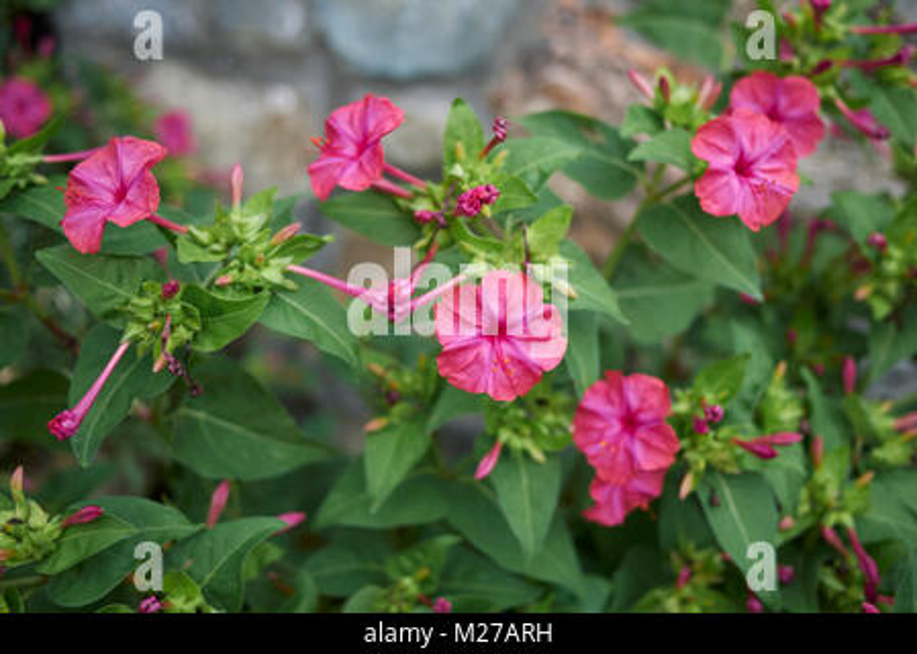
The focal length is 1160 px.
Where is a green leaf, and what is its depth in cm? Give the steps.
Location: (237, 430)
Opposite edges: (180, 405), (325, 458)
Span in the image = √((325 - 180)² + (458 - 405)²) = 154 px
True span ≈ 4.3 cm
Depth = focal length × true span / span in the image = 1160 × 4.3 / 154 = 32.4 cm
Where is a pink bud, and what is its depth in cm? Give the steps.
Location: (866, 567)
Opposite edges: (852, 530), (877, 599)
Span in the image = √((877 - 852)² + (599 - 530)²) = 73 px
True span ≈ 2.0 cm
Depth = focal length × true span / span in the image = 1160 × 2.0 / 73 = 31.8 cm
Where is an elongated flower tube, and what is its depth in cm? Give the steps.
Location: (88, 399)
Opposite edges: (56, 436), (129, 342)
Span in the image = √((129 - 56)² + (436 - 342)²) = 119 px
True span ≈ 2.8 cm
Depth = focal length × true span / span in the image = 1160 × 2.8 / 119 = 27.3 cm
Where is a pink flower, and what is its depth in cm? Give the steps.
Location: (499, 336)
Opposite edges: (440, 342), (562, 328)
Span in the image = √((562 - 440)² + (342 - 328)²) = 123 px
True span ≈ 2.9 cm
Depth = focal length × true span / span in the image = 1160 × 2.9 / 123 = 27.3 cm
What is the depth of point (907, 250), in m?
0.343
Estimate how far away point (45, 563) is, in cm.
28.7
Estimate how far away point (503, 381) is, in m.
0.272
